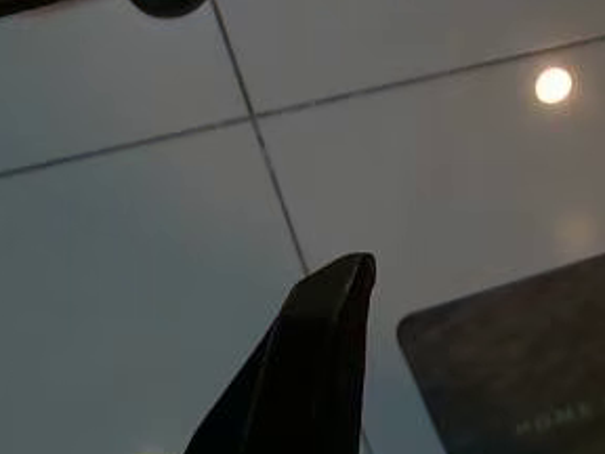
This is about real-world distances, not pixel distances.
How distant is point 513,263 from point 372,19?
0.821 feet

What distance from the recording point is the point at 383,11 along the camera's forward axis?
608 mm

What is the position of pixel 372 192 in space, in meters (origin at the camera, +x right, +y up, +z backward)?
(0.058, 0.029, -0.689)

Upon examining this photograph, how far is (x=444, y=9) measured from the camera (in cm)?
60.5

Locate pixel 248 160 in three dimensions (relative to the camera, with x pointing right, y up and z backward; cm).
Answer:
(-4.0, 5.3, -67.9)

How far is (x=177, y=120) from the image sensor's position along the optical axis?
66.2 cm

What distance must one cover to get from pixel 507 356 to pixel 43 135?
436mm

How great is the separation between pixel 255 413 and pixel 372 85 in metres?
0.576

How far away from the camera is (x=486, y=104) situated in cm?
64.5

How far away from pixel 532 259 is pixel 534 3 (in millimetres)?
229

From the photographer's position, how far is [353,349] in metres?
0.094

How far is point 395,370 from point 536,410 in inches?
5.84

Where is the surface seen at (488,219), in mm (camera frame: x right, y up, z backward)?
(155, 7, -697)

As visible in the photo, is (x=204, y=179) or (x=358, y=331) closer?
(x=358, y=331)

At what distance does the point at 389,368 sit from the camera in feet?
2.570

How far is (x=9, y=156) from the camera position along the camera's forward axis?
0.681 metres

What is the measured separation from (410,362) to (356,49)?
30.4 cm

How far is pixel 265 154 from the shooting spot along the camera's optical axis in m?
0.675

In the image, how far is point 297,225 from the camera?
707 millimetres

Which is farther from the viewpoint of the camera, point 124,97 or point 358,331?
point 124,97
